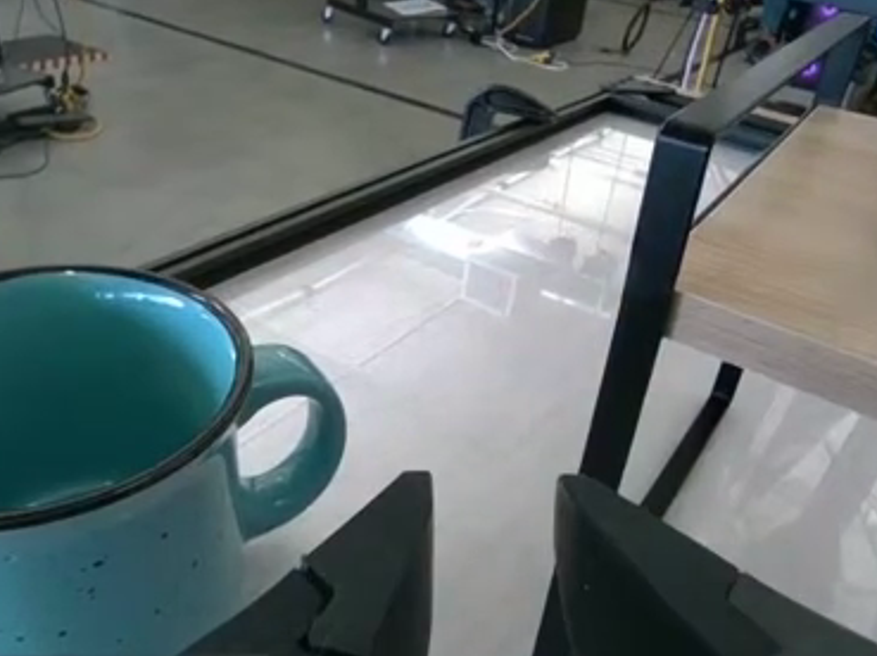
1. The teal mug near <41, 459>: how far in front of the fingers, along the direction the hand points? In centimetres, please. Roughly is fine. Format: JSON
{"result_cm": 13}
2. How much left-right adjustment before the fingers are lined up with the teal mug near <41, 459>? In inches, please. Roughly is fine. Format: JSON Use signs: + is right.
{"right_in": -5}
